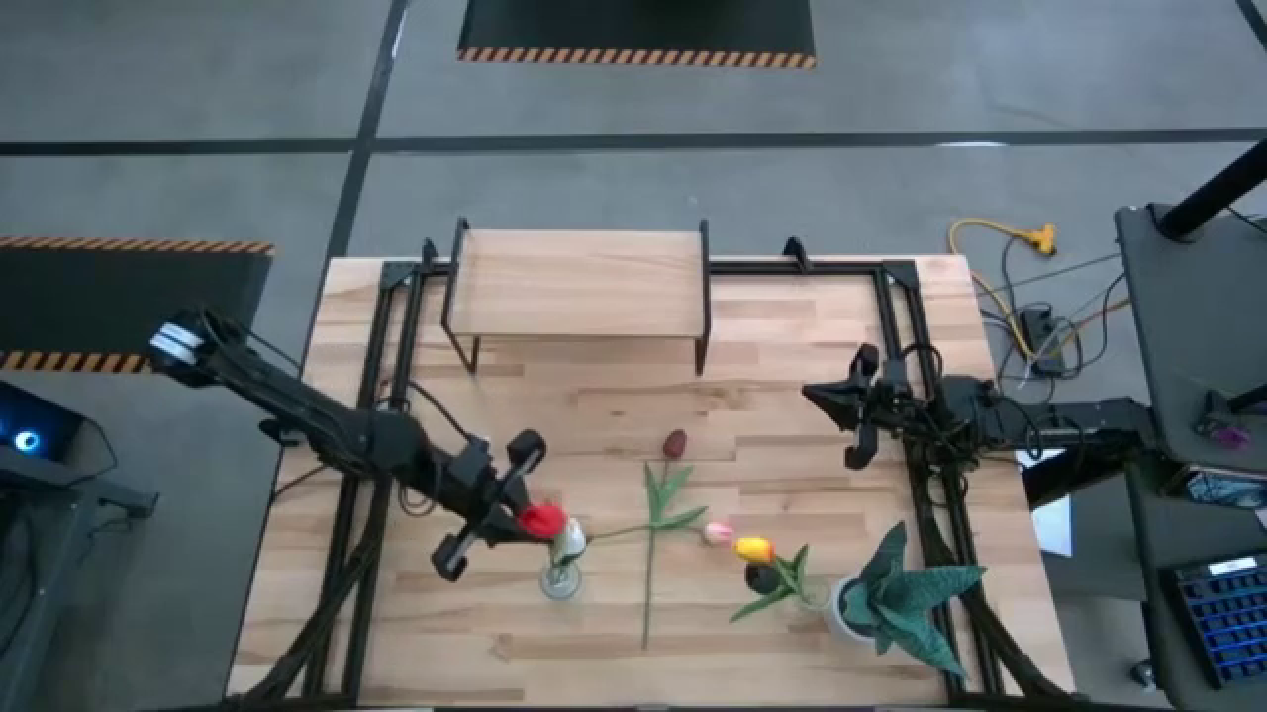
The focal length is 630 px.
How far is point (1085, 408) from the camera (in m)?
0.859
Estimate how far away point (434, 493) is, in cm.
70.7
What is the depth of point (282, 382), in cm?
71.5
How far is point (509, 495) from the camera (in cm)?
69.1
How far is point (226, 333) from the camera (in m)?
0.714
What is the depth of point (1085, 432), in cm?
86.1
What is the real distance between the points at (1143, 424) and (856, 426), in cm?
42.5
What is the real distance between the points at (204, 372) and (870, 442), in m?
0.786
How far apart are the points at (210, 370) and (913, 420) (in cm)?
85.9
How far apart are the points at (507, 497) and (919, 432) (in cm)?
55.3
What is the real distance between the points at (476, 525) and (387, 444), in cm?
12.7
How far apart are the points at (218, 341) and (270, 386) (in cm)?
10.5
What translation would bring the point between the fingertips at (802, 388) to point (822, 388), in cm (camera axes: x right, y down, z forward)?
2.6, 0.0, -0.7
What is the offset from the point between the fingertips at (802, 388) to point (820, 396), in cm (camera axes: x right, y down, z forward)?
2.1, 1.0, -1.4
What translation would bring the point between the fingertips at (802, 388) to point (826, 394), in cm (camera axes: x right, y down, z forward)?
2.9, 0.7, -1.5
